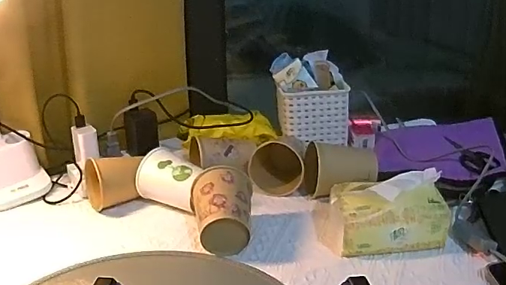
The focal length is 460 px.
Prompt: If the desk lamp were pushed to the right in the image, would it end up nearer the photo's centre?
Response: Yes.

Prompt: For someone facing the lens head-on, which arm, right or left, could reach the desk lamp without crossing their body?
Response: Right.

